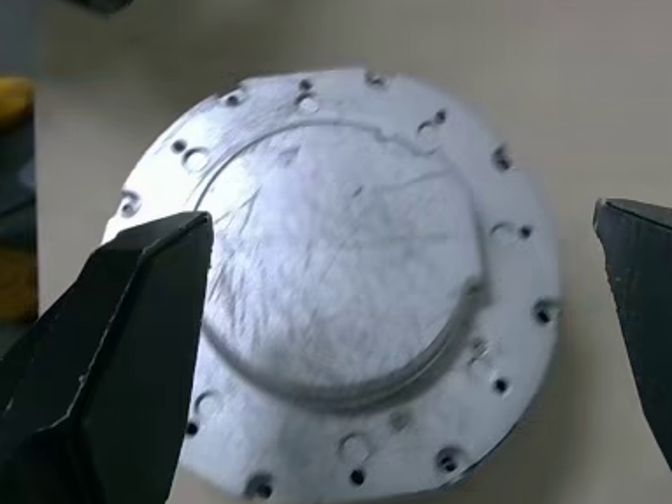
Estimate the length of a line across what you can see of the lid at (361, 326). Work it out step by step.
Real size ≈ 9.0 cm
Edges: (274, 75), (419, 493)
Size in pixels = √((419 - 274)² + (493 - 75)²) = 442 px
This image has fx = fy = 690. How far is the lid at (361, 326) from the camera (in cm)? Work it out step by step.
Distance from the camera = focal length · real size / size in pixels = 690 · 9.0 / 442 = 14.0 cm
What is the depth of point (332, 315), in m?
0.13
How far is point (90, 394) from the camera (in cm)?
6.0
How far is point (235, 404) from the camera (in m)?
0.12
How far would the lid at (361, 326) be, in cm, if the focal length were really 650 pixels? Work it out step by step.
Distance from the camera = focal length · real size / size in pixels = 650 · 9.0 / 442 = 13.2 cm
